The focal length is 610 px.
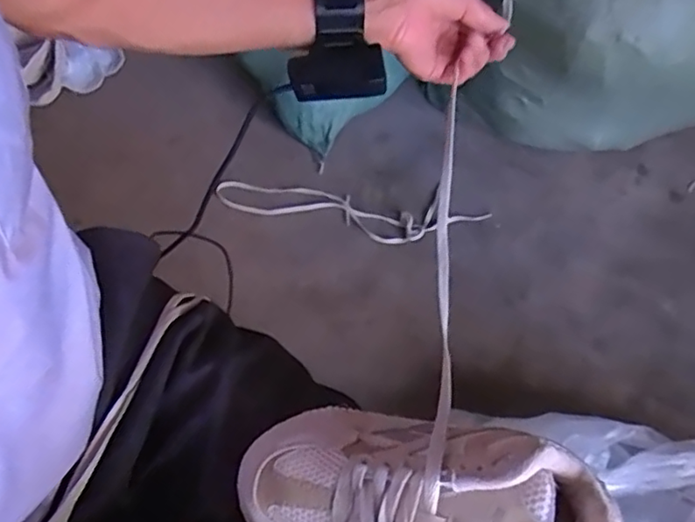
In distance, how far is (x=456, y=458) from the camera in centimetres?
32.3

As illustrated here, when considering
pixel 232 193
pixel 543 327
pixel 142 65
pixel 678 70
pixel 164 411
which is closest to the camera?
pixel 164 411

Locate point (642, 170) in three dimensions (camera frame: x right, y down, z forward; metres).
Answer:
(0.544, -0.167, 1.120)

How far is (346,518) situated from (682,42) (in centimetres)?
80.2

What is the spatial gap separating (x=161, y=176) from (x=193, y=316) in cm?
78.5

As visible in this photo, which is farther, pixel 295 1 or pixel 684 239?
pixel 684 239

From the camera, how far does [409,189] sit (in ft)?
3.652

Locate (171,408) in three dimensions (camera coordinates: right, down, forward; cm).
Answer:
(-11.7, 9.8, 40.5)

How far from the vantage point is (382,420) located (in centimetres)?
38.0

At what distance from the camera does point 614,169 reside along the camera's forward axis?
3.694 ft

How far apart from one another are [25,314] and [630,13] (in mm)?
822

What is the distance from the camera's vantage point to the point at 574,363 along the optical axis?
0.920 meters

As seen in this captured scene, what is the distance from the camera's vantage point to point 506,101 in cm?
103.8

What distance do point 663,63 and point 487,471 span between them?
756mm

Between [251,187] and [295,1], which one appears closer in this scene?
[295,1]

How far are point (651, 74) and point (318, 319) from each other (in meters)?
0.603

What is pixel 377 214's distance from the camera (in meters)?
1.065

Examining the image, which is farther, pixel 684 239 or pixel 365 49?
pixel 684 239

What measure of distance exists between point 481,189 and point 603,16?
0.337 metres

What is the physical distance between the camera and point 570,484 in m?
0.320

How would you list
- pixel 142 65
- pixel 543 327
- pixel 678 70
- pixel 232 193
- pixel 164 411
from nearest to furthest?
pixel 164 411 < pixel 678 70 < pixel 543 327 < pixel 232 193 < pixel 142 65

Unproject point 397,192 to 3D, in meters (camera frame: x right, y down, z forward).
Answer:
(0.093, -0.126, 1.117)

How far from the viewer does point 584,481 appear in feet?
1.039
